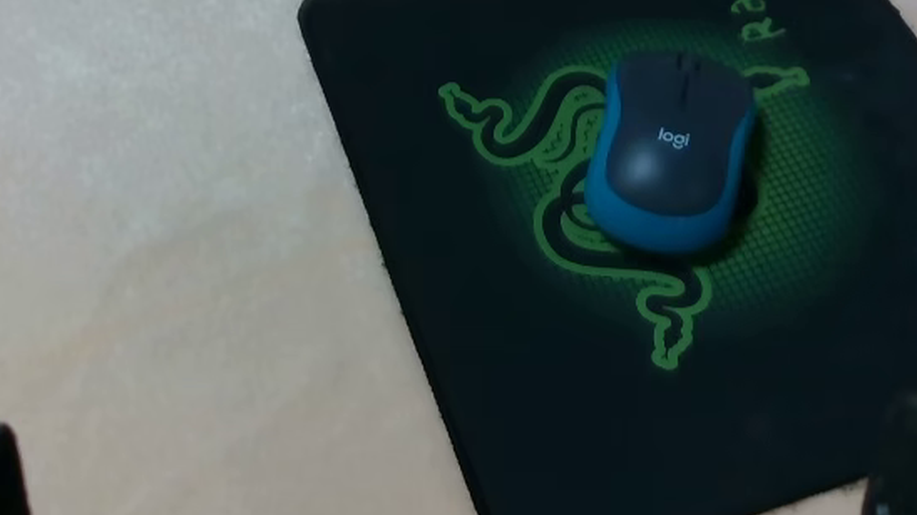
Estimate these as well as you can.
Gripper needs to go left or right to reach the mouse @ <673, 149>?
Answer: right
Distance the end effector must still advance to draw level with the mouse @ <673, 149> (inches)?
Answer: approximately 9.8 inches
